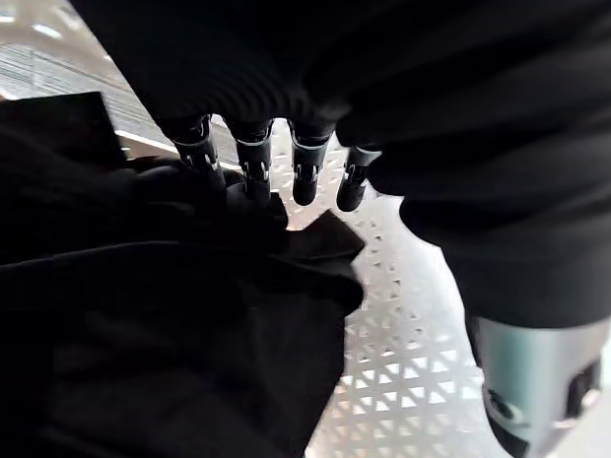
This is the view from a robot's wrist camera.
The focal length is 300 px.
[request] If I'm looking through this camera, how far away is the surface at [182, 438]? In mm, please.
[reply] About 71 millimeters
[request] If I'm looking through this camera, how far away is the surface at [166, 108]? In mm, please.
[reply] About 84 millimeters
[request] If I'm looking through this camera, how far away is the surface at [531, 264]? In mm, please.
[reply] About 55 millimeters
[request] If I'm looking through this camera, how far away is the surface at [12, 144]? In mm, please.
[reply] About 91 millimeters
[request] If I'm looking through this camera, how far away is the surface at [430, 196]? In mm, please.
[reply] About 61 millimeters
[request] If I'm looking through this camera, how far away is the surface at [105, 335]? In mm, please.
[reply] About 74 millimeters
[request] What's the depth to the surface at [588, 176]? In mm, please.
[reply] About 43 millimeters
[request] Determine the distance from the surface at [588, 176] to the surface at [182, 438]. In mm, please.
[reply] About 96 millimeters
